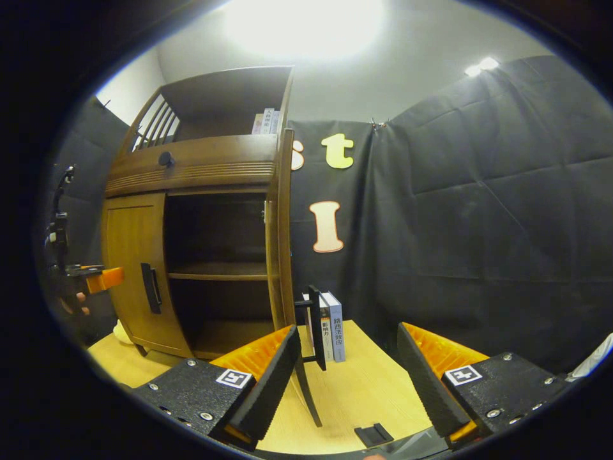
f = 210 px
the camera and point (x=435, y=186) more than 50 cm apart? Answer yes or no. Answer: Yes
